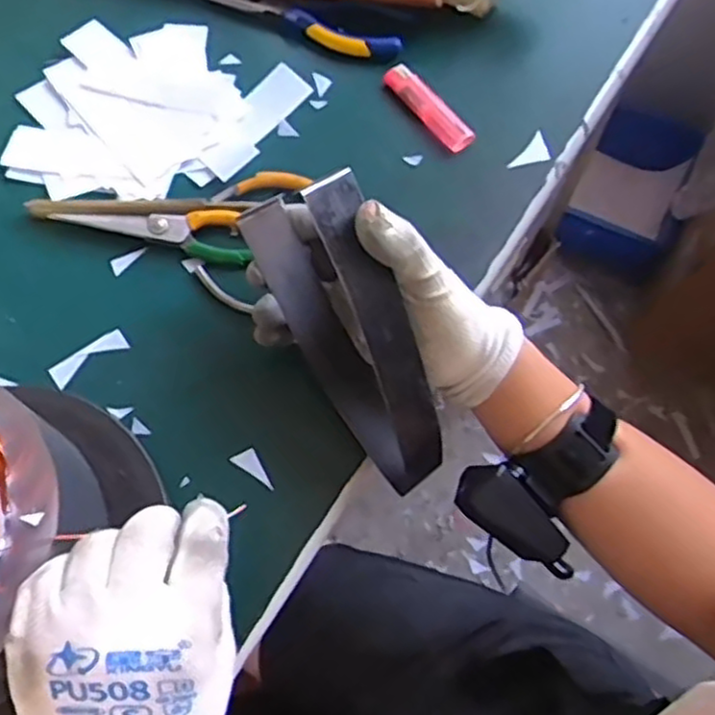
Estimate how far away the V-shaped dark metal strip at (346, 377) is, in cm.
38.2
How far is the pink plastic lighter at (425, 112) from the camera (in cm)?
50.5
